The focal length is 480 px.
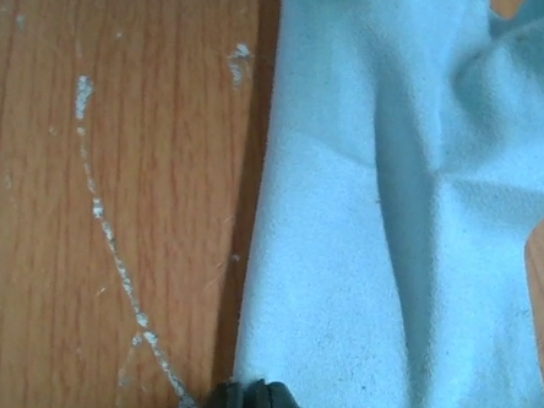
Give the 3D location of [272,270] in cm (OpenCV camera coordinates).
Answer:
(0.0, 1.4, 10.2)

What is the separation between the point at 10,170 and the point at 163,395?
57mm

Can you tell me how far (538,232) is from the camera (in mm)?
122

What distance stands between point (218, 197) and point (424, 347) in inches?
2.17

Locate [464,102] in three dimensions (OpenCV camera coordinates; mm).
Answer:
(47, -25, 123)

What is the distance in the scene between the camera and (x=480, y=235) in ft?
0.369

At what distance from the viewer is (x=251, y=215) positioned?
0.108 m

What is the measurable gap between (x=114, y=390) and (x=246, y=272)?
1.43 inches

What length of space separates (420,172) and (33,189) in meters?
0.086

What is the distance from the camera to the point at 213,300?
10.1 cm

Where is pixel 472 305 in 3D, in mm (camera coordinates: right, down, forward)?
(44, 23, 107)

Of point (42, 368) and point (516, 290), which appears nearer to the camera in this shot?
point (42, 368)

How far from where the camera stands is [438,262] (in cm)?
10.7

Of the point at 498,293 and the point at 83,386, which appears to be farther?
the point at 498,293

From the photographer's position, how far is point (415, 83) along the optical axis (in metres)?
0.120

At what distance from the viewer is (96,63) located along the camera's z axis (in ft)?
0.362

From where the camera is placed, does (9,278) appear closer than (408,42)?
Yes

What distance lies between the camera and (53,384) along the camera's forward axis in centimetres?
8.9

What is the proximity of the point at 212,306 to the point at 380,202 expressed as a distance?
0.045m

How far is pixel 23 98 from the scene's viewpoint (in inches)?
4.11

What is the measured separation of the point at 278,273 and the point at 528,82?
0.269ft
